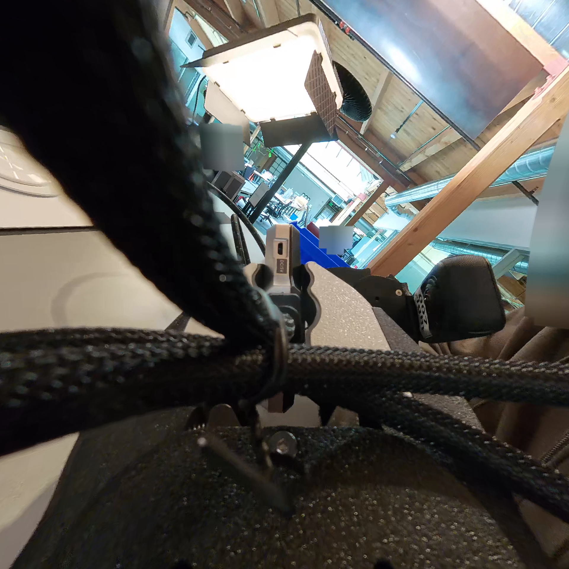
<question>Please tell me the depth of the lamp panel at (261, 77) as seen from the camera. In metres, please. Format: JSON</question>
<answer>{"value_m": 0.516}</answer>
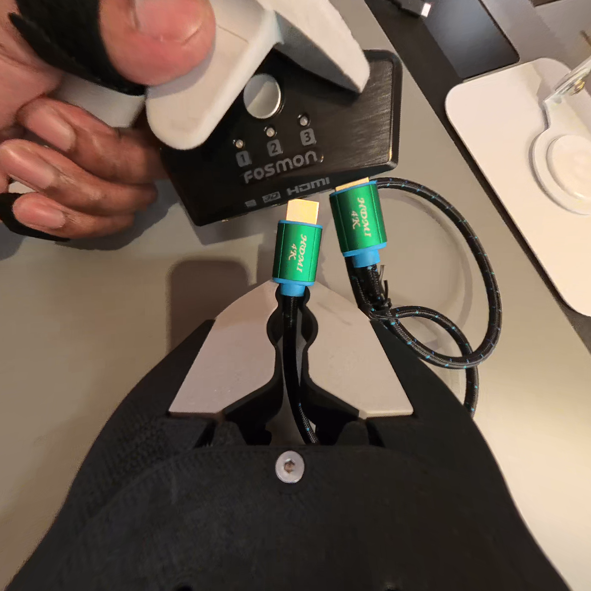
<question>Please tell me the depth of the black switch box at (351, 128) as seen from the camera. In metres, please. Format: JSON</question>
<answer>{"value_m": 0.092}</answer>
